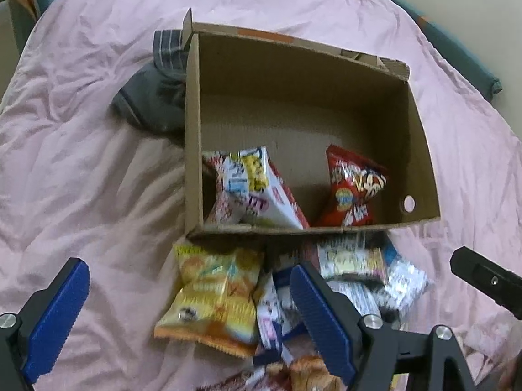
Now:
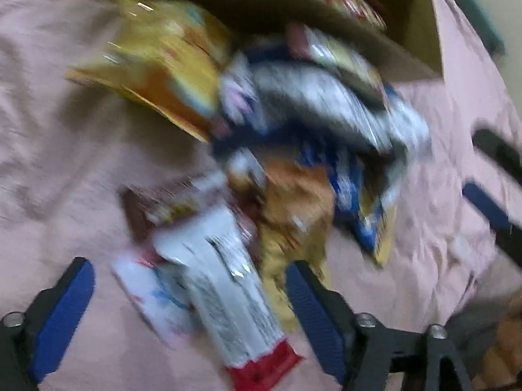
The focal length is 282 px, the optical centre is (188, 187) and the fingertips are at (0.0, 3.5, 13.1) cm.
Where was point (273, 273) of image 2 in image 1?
out of view
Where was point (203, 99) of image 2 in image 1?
[246, 331]
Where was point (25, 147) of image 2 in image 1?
[124, 363]
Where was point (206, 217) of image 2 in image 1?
out of view
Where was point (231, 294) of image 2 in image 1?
out of view
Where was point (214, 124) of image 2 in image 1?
[254, 346]
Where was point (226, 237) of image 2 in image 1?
out of view
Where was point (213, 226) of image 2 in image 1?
out of view
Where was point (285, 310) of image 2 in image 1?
out of view
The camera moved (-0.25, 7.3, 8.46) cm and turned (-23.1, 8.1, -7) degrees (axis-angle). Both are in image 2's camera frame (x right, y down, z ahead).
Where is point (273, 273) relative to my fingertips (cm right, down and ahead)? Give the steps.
Same point in image 1: out of view, so can't triangulate
Depth ≈ 14.7 cm
Right of the camera ≈ 4.7 cm
Down from the camera ≈ 4.7 cm
From the fingertips = (right, down, depth) − fingertips = (4.7, 4.7, 14.7) − (0.0, 3.5, 13.1) = (4.7, 1.2, 1.6) cm
Is that point where the fingertips would close? maybe
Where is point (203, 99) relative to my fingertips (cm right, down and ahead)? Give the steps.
Same point in image 1: (246, 331)
Lens distortion: too large to triangulate
Depth ≈ 14.0 cm
Right of the camera = (x − centre x) × depth / focal length = (203 − 188) × 14.0 / 282 = 0.7 cm
Down from the camera = (y − centre y) × depth / focal length = (99 − 187) × 14.0 / 282 = -4.4 cm
From the fingertips = (right, down, depth) − fingertips = (0.7, -4.4, 14.0) − (0.0, 3.5, 13.1) = (0.7, -7.9, 0.9) cm
Is that point where the fingertips would close? no
